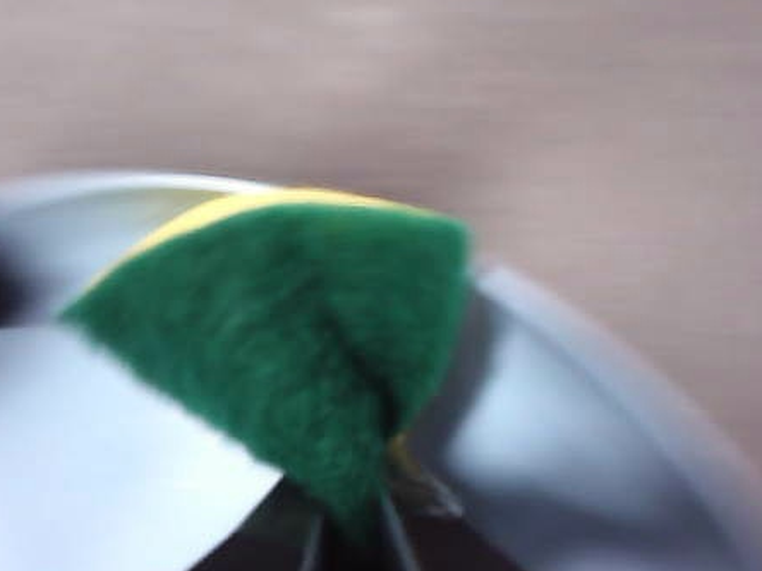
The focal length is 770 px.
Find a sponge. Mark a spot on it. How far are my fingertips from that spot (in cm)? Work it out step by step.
Where the fingertips would meet: at (351, 460), depth ≈ 13.4 cm
Sponge: at (290, 312), depth ≈ 11.9 cm
Forward = object depth - fingertip depth = 11.9 - 13.4 = -1.5 cm
Right of the fingertips ≈ -0.9 cm
Down from the fingertips ≈ -2.6 cm
Total distance = sqrt(forward^2 + right^2 + down^2) = sqrt((-1.5)^2 + (-0.9)^2 + (-2.6)^2) = 3.1 cm
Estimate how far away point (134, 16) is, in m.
0.43
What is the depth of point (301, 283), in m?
0.12
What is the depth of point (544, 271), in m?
0.35
